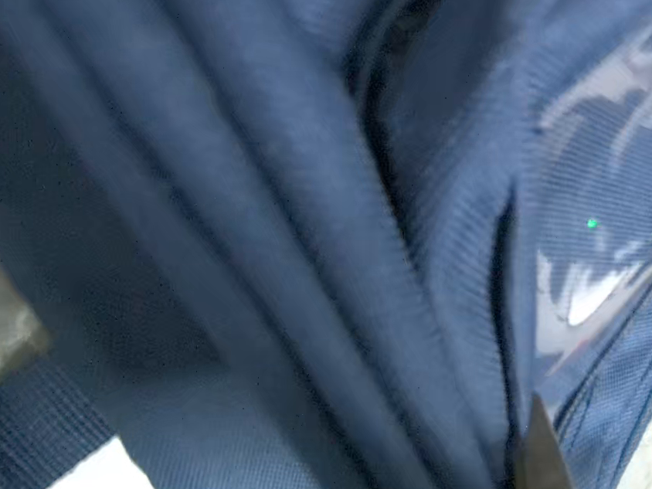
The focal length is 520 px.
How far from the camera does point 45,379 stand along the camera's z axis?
0.138 metres

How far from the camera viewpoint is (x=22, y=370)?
13.6cm

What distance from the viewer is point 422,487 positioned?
0.069 metres

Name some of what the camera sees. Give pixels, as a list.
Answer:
- student bag (218, 18)

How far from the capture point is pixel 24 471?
0.139 m

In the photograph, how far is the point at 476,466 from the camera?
7.5 centimetres

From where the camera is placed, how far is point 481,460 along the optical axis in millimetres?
76

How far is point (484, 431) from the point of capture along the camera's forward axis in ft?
0.275
